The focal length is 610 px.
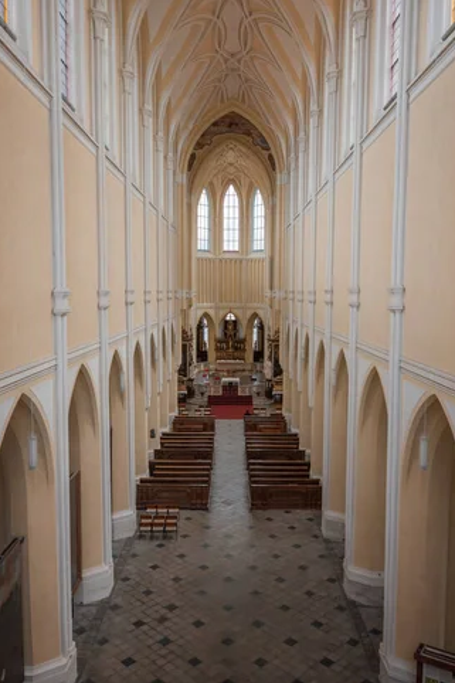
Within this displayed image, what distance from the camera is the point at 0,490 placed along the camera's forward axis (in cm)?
977

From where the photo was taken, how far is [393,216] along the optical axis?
9.78 m

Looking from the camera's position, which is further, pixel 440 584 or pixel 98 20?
pixel 98 20

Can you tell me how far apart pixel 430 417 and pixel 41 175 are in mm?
6612

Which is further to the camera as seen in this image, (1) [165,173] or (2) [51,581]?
(1) [165,173]

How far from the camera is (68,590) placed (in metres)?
9.84

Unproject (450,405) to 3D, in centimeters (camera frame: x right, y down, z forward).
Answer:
(278, 80, 763)

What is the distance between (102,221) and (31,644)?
763 cm

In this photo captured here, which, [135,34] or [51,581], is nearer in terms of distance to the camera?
[51,581]

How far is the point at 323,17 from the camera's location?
15.6m

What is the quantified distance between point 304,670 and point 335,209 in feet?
33.8

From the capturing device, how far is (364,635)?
11.5 meters

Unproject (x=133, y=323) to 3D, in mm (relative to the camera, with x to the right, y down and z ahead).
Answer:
(-2494, -476, 16339)

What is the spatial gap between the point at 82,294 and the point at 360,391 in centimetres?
568

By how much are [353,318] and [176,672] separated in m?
7.33

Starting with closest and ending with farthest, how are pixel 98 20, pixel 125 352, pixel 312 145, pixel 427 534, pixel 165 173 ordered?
pixel 427 534, pixel 98 20, pixel 125 352, pixel 312 145, pixel 165 173

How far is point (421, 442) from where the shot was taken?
888 cm

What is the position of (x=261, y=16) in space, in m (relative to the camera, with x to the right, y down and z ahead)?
(1.16, -11.05, 20.65)

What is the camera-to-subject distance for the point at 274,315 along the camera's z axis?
128 feet

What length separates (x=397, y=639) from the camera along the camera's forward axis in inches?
377

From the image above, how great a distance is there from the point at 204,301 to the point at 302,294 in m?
26.5

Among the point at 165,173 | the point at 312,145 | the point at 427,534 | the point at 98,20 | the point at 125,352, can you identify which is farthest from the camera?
the point at 165,173

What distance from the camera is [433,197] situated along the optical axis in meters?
8.19
